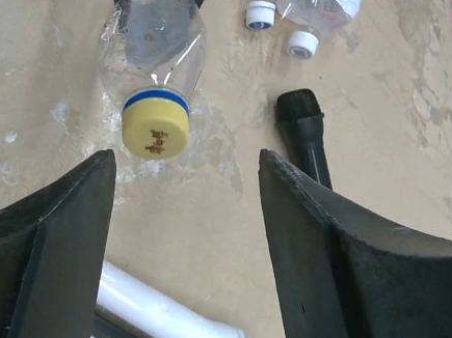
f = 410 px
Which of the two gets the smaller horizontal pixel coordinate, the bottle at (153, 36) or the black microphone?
the bottle

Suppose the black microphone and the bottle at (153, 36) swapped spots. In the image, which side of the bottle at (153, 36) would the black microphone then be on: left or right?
left

